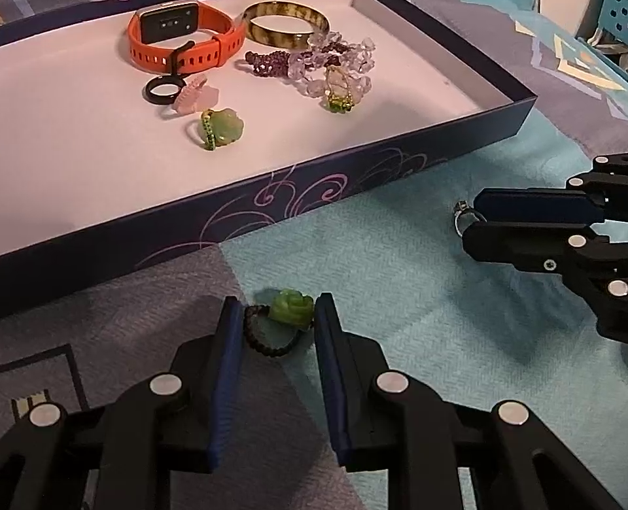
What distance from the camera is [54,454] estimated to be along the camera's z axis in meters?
0.06

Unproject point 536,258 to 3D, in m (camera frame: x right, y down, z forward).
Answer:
(0.084, 0.004, 0.136)

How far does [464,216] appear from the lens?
0.581 feet

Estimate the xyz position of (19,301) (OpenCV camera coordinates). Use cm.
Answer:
(-9.7, 1.9, 10.7)

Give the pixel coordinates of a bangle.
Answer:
[286,24]

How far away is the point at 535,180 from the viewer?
0.674 ft

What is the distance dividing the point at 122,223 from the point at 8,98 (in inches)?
5.79

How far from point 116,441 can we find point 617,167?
21.3 cm

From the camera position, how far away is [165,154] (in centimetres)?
16.3

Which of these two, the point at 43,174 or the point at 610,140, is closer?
the point at 43,174

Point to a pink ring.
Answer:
(195,98)

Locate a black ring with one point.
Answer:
(163,89)

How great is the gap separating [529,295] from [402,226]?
6.7cm

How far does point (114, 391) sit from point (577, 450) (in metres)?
0.17

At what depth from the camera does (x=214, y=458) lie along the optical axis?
7.1 cm

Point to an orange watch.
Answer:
(184,40)

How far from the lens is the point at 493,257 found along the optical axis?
0.15 meters

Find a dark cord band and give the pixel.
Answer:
(282, 322)

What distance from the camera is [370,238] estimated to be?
0.16 metres

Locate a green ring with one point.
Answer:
(222, 127)

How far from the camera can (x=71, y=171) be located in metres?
0.15

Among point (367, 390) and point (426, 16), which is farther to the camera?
point (426, 16)
